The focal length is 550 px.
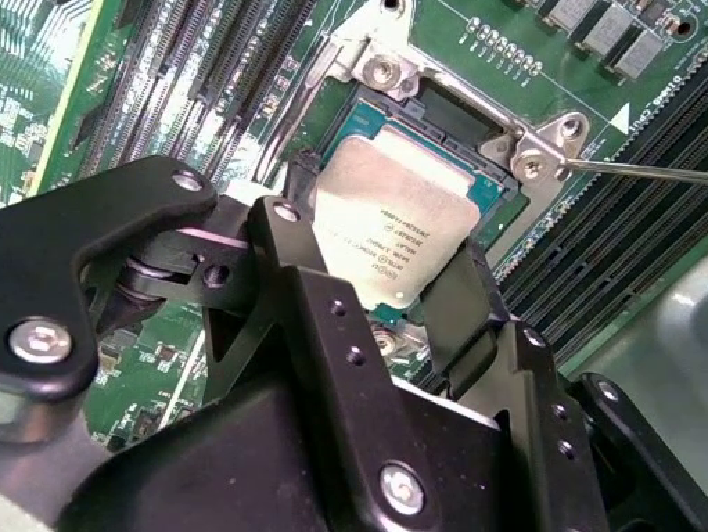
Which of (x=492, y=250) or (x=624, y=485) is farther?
(x=492, y=250)

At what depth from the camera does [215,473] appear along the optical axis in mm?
62

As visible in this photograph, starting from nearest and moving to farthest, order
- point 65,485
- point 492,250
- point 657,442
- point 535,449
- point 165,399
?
1. point 65,485
2. point 535,449
3. point 657,442
4. point 492,250
5. point 165,399

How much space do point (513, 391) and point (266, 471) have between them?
2.18 inches

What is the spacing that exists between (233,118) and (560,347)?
12.4 cm

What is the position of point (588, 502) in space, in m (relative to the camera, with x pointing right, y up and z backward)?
(0.034, -0.035, -0.081)

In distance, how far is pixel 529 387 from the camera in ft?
0.33

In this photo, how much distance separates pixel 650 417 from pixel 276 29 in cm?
15.0

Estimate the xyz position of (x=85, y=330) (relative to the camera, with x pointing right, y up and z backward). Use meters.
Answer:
(-0.033, -0.008, -0.066)

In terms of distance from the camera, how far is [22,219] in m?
0.08

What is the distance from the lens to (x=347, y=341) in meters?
0.08

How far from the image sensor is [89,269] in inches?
3.16

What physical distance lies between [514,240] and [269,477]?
4.50 inches

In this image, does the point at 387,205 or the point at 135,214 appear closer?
the point at 135,214

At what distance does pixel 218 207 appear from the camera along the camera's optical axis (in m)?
0.12

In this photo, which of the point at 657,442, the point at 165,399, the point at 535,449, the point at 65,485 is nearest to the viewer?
the point at 65,485

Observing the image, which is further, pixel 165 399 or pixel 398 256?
pixel 165 399

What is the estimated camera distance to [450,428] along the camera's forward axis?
3.52 inches

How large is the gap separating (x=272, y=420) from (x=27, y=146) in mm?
114

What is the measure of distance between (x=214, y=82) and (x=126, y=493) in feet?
0.34

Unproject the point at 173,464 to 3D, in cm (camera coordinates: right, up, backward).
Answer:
(-2.0, -2.2, -6.0)

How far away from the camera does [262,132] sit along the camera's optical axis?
0.14 metres

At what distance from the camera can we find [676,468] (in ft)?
0.35
